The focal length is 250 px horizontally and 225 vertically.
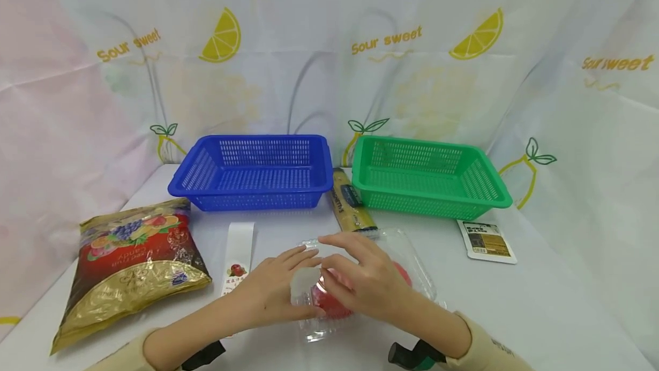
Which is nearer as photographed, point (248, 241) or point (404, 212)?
point (248, 241)

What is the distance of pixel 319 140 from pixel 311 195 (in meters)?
0.190

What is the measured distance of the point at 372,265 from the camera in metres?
0.274

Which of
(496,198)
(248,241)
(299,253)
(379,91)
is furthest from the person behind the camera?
(379,91)

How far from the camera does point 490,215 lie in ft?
1.980

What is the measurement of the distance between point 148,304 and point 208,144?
1.391 ft

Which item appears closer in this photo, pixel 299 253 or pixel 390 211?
pixel 299 253

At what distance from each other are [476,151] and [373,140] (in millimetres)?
276

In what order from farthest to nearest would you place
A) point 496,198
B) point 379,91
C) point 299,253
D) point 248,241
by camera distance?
point 379,91 → point 496,198 → point 248,241 → point 299,253

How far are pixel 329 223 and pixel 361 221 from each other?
0.266 ft

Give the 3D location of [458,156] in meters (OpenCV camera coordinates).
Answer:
(0.355, -0.089, 0.688)

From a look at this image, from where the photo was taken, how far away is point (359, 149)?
63.8 centimetres

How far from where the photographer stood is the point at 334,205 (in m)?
0.608

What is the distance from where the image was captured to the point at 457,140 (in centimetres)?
69.5

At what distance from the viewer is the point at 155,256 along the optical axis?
1.479ft

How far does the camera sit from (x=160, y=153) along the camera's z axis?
0.747 m

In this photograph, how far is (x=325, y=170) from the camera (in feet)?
1.909

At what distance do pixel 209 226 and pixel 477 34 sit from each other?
753 millimetres

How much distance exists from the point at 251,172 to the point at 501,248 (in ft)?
2.103

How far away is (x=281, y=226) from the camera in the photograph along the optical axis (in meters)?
0.573

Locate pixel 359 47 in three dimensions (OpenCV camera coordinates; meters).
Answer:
(0.069, -0.345, 0.567)

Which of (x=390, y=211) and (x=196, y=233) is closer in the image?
(x=196, y=233)

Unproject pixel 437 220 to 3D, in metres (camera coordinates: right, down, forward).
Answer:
(0.254, 0.091, 0.592)
